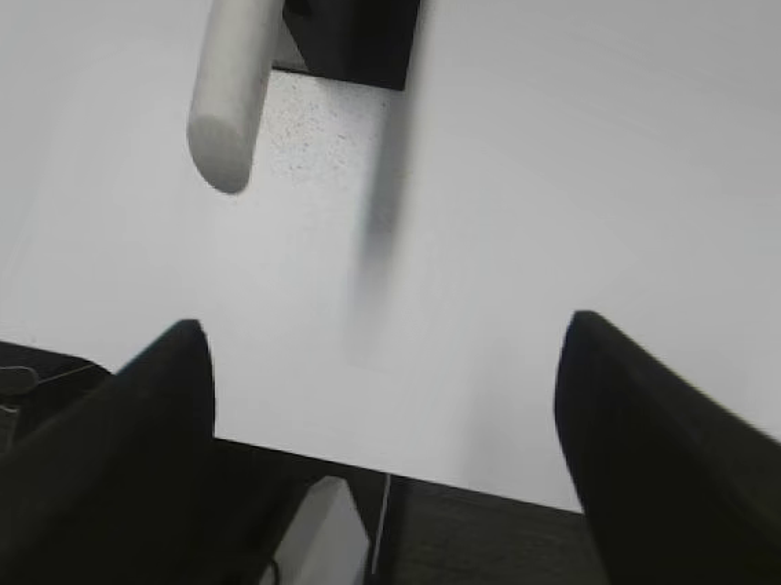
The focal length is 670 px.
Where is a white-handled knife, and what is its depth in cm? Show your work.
Position in the image: (241, 62)
Edges: (203, 46), (273, 61)
Span in pixels = sqrt((273 - 203)**2 + (61 - 46)**2) = 72 px
Real span ~ 2.1 cm
Distance from the camera = focal length * real span / span in pixels = 670 * 2.1 / 72 = 19.5 cm
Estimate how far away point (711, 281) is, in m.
0.33
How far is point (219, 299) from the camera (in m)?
0.34
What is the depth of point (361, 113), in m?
0.34
